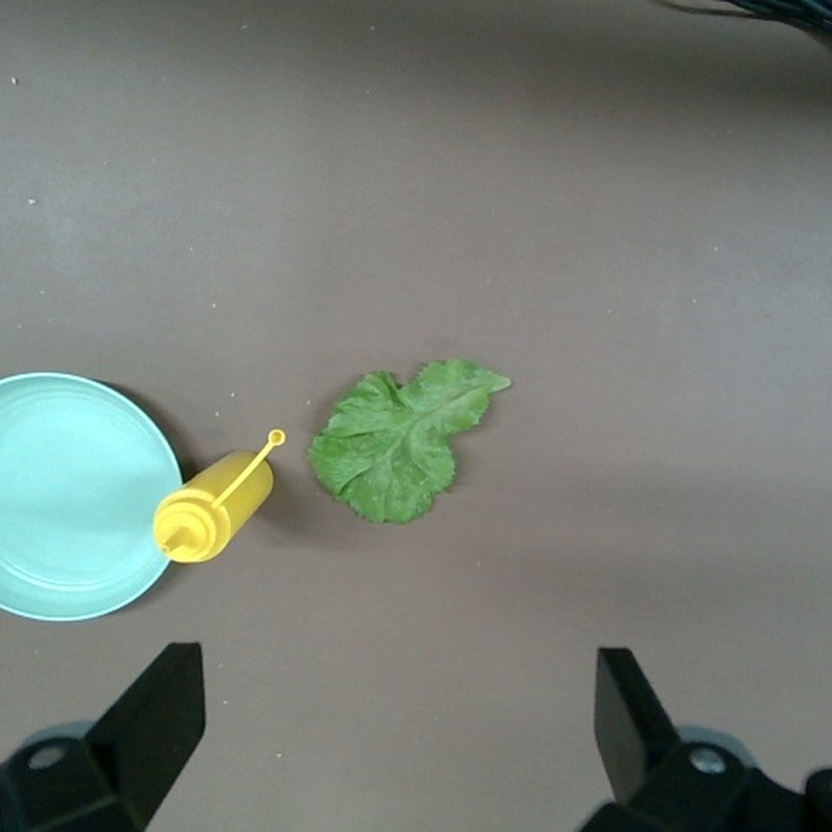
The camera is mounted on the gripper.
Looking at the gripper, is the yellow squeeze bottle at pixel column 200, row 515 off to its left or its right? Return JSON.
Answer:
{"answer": "left"}
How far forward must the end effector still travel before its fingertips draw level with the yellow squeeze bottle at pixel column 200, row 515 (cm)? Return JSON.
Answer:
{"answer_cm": 23.7}
